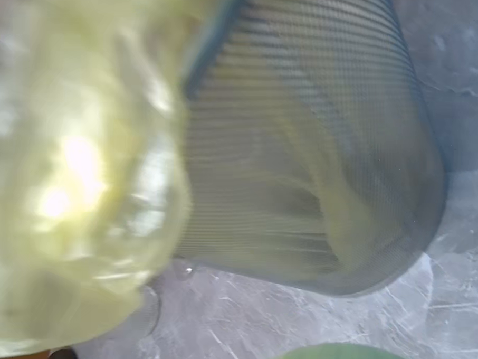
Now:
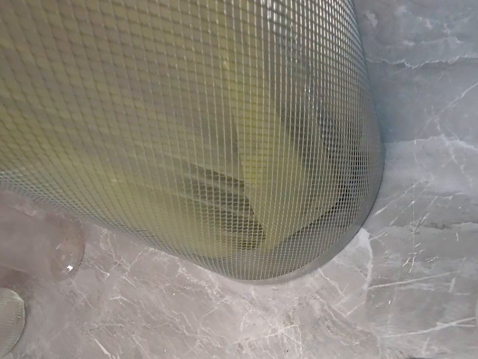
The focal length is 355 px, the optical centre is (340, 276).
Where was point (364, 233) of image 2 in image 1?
[426, 258]
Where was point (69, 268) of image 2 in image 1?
[188, 270]
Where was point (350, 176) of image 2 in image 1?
[413, 217]
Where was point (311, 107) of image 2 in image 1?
[380, 182]
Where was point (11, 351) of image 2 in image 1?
[151, 333]
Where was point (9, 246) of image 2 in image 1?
hidden
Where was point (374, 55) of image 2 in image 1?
[441, 82]
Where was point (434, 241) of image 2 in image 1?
out of view
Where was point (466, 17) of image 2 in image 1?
out of view
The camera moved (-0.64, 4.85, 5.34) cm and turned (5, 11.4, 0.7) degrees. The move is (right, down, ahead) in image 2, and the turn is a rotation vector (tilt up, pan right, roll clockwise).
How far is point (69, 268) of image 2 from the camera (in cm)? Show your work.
In image 1: (188, 270)
Lens distortion: small
Without the rotation = (188, 270) rotated by (-5, -11.4, -0.7) degrees = (95, 305)
Disparity in y = 305 − 268 = 37 px
Pixels from centre = 305 − 276 = 29 px
Depth = (focal length × move down − pixels from centre × move ahead) ÷ disparity = (355 × 4.85 − 29 × 5.34) ÷ 37 = (1721.75 − 154.86) ÷ 37 = 1566.89 ÷ 37 = 42.3 cm
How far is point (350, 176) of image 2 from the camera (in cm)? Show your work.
In image 1: (413, 217)
Lens distortion: small, but non-square pixels can throw off triangulation
Depth ≈ 25.9 cm
